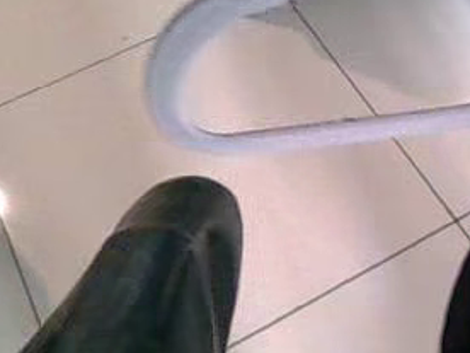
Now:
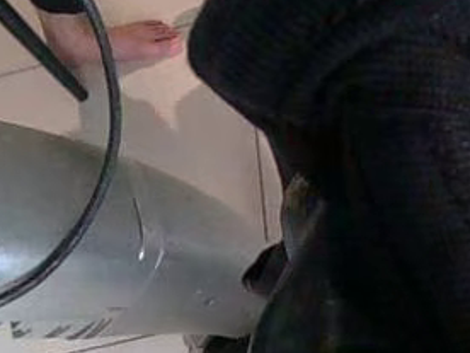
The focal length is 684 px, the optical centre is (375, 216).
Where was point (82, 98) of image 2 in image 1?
out of view
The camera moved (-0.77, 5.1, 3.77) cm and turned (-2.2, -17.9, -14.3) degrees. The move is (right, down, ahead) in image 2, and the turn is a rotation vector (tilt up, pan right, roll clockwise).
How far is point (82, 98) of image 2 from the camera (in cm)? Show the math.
Same point in image 1: out of view, so can't triangulate
Estimated depth ≈ 113.6 cm
